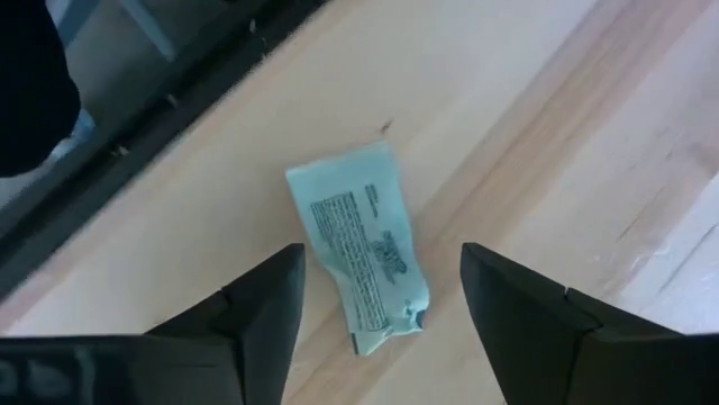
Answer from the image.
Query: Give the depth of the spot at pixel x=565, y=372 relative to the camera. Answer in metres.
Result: about 0.064 m
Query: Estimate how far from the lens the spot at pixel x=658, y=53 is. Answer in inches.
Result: about 5.2 in
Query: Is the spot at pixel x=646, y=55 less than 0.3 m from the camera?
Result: yep
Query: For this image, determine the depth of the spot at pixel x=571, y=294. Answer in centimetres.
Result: about 7.6 cm
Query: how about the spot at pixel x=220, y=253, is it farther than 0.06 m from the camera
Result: yep
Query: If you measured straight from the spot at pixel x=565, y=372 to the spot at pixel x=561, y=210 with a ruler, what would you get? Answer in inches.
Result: about 2.8 in
